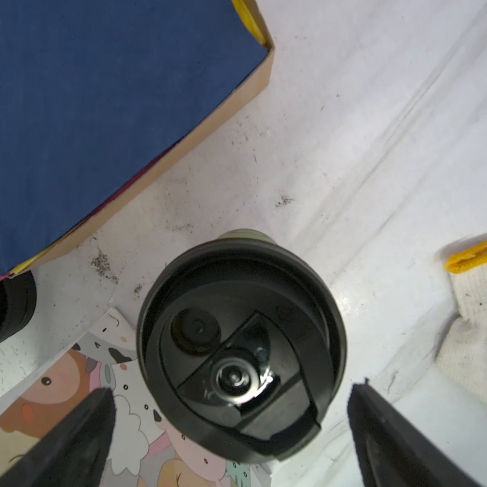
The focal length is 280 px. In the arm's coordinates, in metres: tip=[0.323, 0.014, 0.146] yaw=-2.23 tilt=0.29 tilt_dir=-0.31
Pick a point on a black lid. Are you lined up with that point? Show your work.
Black lid: at (243, 340)
Spot straight below the gripper: (231, 395)
Offset right in the picture ~ 0.003 m
Offset up in the picture ~ 0.019 m
Picture right, in the arm's axes = (cos(yaw), sin(yaw)) = (cos(-2.23), sin(-2.23)) = (-0.612, -0.790)
Picture up, in the arm's axes = (-sin(yaw), cos(yaw)) = (0.790, -0.612)
Move = offset right * picture right + offset up * picture up = 0.003 * (-0.612, -0.790) + 0.019 * (0.790, -0.612) = (0.013, -0.014) m
New position = tip + move = (0.323, 0.014) + (0.013, -0.014) = (0.336, 0.000) m
Length of the move = sqrt(0.013**2 + (-0.014)**2) = 0.019 m
Lined up (within 0.02 m)? 0.019 < 0.02, so yes
